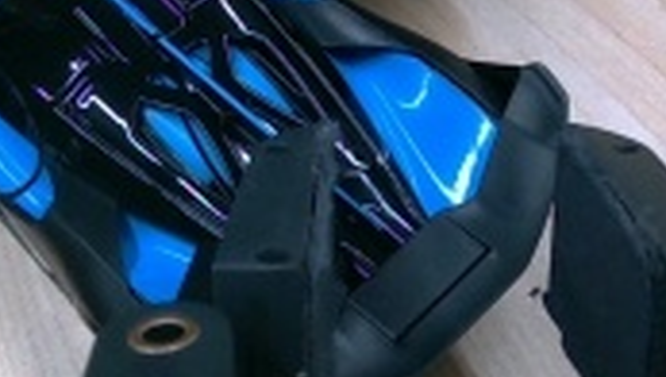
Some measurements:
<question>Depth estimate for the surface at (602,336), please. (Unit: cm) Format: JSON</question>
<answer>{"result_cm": 8}</answer>
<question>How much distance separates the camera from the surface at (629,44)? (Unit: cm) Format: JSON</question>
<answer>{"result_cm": 16}</answer>
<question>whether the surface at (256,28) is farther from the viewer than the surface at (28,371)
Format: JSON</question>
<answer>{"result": false}</answer>
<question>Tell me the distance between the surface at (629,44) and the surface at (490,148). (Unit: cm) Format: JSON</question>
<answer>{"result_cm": 8}</answer>
